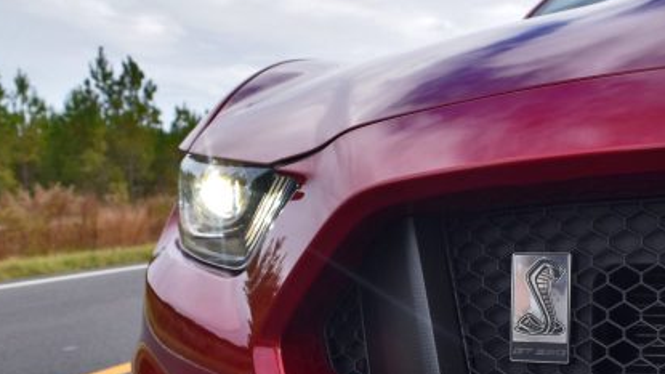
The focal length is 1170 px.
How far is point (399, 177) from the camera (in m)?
1.084
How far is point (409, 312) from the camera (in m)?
1.148
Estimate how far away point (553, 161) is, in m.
1.027
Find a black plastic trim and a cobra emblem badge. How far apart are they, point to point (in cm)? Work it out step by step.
Black plastic trim: at (415, 325), depth ≈ 114.4 cm
Cobra emblem badge: at (540, 307), depth ≈ 113.1 cm
Difference across the image ≈ 12.3 cm
Depth difference = 114.4 - 113.1 = 1.3 cm
Distance = √(difference across the image² + depth difference²) = √(12.3² + 1.3²) = 12.4 cm
